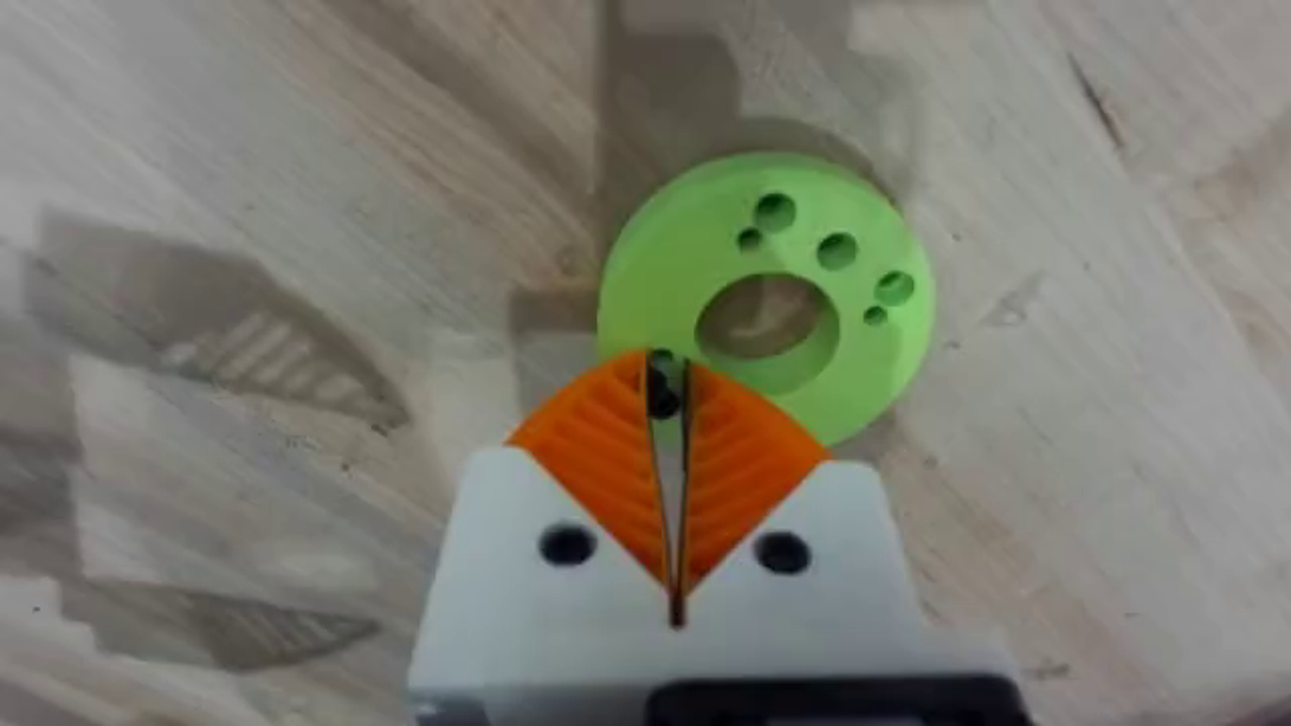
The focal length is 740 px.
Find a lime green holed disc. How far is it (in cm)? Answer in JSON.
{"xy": [763, 212], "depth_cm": 19.5}
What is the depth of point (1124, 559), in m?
0.266
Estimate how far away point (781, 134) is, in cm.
18.5
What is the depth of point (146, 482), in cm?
23.9
